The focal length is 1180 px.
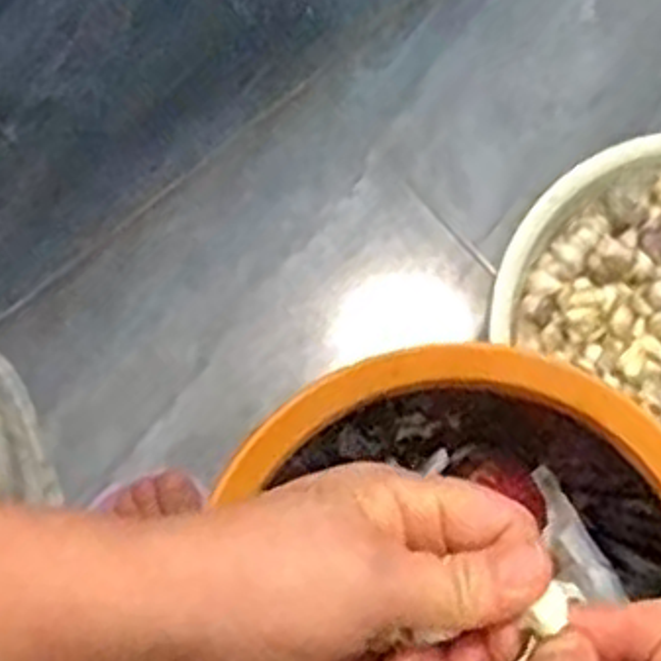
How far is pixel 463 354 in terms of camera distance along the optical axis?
0.584 metres

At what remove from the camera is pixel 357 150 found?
908 millimetres

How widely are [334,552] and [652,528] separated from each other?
34.4cm

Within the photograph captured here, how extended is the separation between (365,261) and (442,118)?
13.1cm

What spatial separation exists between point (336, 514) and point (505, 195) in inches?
23.68

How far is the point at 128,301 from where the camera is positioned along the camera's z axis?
2.886ft

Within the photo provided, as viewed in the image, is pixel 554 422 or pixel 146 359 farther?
pixel 146 359

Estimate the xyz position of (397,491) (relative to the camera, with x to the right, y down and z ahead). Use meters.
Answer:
(0.020, 0.049, 0.355)

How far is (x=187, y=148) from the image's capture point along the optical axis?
2.977 feet

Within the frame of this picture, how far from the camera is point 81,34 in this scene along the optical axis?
94.1 centimetres

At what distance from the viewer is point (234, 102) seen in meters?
0.920

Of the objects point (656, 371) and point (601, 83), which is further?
point (601, 83)

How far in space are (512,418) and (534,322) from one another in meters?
0.146

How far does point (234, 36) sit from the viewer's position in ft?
3.090

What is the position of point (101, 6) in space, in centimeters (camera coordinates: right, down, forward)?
(-17.9, -25.3, 94.8)

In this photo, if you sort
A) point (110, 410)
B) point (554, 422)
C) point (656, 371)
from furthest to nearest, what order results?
1. point (110, 410)
2. point (656, 371)
3. point (554, 422)

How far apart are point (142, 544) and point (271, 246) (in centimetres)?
57.0

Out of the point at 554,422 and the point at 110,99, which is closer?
the point at 554,422

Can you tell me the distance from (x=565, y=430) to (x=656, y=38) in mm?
415

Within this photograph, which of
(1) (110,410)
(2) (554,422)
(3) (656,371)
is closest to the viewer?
(2) (554,422)

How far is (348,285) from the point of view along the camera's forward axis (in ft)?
2.911

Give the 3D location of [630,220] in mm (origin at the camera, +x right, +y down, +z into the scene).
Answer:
(206, -75, 803)

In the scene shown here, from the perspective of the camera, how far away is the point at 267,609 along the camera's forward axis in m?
0.326
